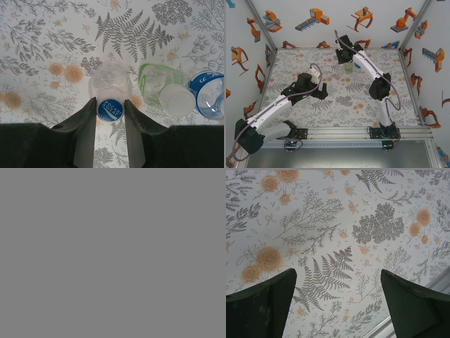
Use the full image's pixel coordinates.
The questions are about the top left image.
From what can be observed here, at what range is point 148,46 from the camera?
28.3 centimetres

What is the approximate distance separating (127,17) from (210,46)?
17.6cm

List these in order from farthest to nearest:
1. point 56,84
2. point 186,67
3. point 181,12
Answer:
point 56,84
point 186,67
point 181,12

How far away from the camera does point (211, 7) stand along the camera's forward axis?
0.846 ft

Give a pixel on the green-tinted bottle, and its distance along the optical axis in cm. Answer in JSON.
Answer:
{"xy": [152, 84], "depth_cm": 18.8}

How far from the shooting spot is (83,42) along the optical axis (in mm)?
290

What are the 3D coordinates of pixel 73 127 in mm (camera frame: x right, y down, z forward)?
(-10, 11, 34)

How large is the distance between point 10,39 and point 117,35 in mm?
236

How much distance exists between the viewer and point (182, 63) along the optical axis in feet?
0.935

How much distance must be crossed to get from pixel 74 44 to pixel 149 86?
0.187m

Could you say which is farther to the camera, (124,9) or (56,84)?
(56,84)

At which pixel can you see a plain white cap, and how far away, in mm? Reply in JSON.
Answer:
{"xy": [177, 101], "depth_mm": 141}

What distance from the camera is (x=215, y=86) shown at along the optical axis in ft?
0.584

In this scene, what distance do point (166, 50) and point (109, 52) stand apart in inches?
4.64

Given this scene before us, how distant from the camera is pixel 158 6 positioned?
0.866 ft

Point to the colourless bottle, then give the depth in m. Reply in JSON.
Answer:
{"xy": [110, 79], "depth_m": 0.170}

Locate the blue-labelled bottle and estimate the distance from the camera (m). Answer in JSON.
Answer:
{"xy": [208, 93], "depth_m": 0.181}

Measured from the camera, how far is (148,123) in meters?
0.084

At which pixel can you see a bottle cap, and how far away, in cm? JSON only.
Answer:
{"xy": [110, 109], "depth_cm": 10.7}

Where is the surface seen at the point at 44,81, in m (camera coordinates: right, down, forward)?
(-0.158, -0.003, 0.318)

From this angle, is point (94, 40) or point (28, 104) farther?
point (28, 104)

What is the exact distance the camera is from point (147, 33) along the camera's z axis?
277mm
